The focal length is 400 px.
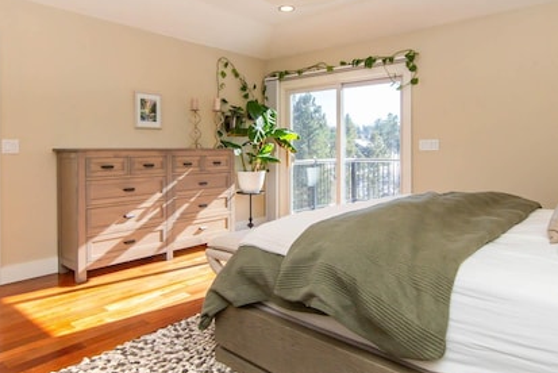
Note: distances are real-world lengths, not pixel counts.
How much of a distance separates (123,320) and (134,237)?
1.23 metres

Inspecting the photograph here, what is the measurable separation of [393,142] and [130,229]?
9.21 ft

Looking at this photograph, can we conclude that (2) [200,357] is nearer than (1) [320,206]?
Yes

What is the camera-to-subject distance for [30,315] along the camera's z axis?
265 centimetres

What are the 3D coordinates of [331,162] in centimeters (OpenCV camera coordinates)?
(66, -29, 494)

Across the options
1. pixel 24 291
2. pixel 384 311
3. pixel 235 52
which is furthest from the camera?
pixel 235 52

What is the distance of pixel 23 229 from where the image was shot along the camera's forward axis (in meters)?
3.41

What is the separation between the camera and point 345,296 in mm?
1339

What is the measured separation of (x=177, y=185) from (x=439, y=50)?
9.47ft

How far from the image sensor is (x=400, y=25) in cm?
397

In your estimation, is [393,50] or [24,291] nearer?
[24,291]

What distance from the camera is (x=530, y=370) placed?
107 centimetres

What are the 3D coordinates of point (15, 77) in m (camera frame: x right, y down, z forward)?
(-2.13, -0.88, 3.31)

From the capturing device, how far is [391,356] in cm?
133

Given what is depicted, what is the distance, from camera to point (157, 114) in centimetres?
426

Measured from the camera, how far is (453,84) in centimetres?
376

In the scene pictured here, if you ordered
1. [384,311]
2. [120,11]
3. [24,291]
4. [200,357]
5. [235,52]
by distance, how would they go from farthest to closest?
[235,52]
[120,11]
[24,291]
[200,357]
[384,311]

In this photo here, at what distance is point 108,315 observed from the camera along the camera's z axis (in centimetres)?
263

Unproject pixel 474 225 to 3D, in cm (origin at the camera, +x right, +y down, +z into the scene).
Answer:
(86, 17, 173)

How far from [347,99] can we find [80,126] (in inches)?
113

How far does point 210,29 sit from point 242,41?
505mm

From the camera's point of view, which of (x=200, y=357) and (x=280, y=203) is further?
(x=280, y=203)

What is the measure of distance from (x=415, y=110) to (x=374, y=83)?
24.8 inches
